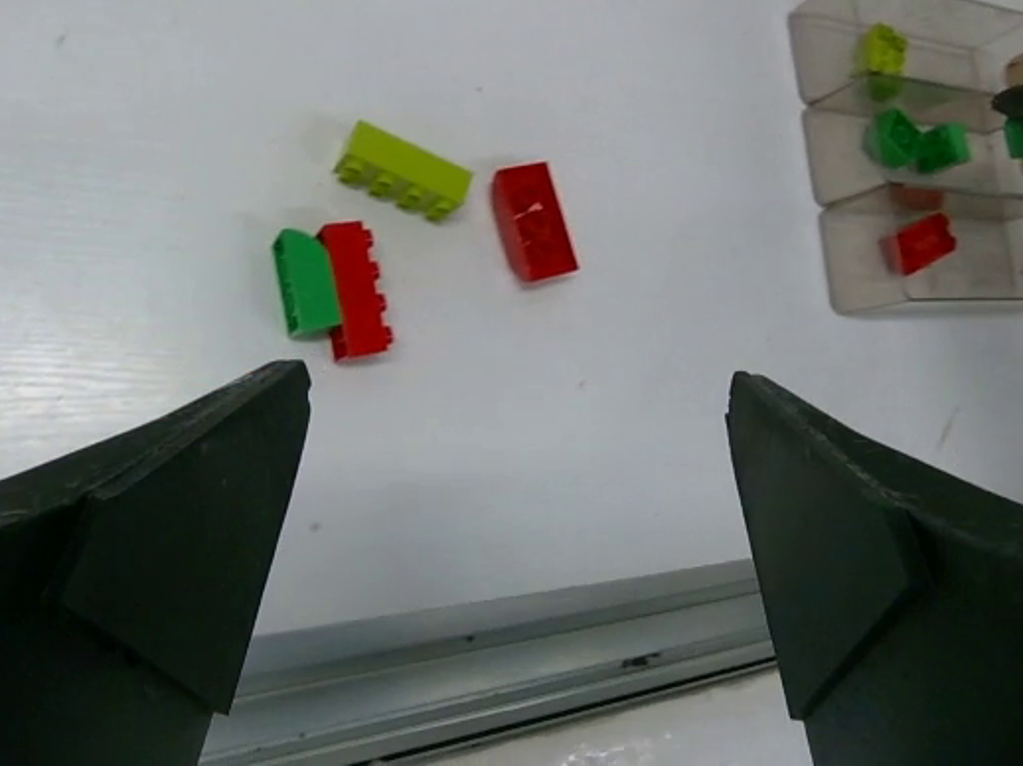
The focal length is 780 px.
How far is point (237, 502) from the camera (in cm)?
11.8
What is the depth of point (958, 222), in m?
0.63
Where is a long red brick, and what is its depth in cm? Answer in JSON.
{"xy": [356, 289], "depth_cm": 35.9}
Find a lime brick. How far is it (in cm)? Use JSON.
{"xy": [401, 170], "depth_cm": 38.1}
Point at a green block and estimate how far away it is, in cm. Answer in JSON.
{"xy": [305, 281], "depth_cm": 34.9}
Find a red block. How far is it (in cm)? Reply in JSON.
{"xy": [536, 222], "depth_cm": 42.6}
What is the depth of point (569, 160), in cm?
46.4
